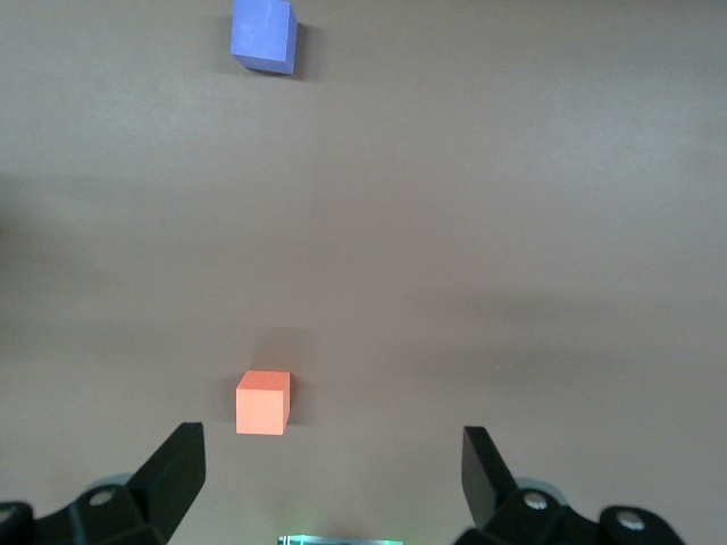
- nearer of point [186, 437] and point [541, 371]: Point [186, 437]
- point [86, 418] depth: 24.3 inches
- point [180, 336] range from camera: 23.5 inches
